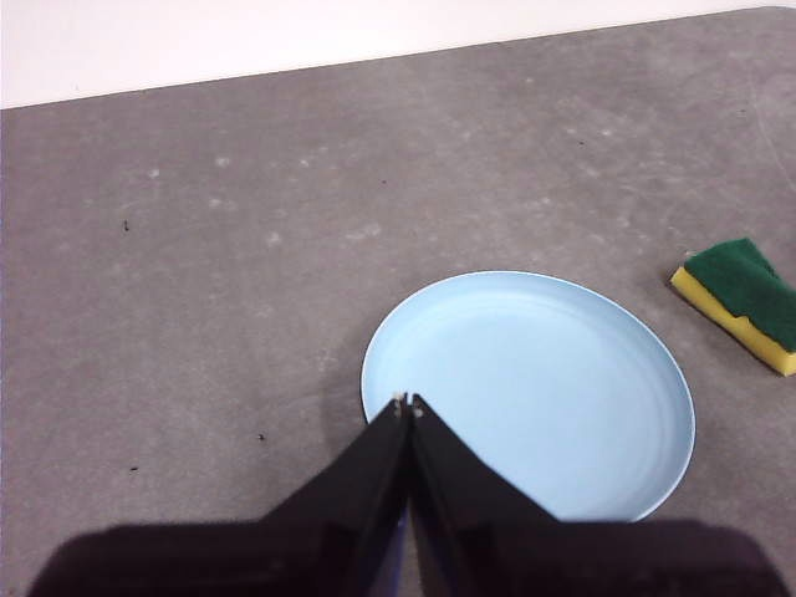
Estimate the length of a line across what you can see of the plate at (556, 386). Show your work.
True size ≈ 20.2 cm
Opposite edges: (394, 310), (687, 462)
Size in pixels = √((687 - 394)² + (462 - 310)²) = 330 px
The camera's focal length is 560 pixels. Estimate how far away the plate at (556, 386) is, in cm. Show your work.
Distance = focal length × true size / size in pixels = 560 × 20.2 / 330 = 34.3 cm
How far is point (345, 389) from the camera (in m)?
0.378
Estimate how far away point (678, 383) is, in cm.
35.9
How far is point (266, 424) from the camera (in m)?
0.357
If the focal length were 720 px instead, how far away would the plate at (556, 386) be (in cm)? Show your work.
Distance = focal length × true size / size in pixels = 720 × 20.2 / 330 = 44.1 cm
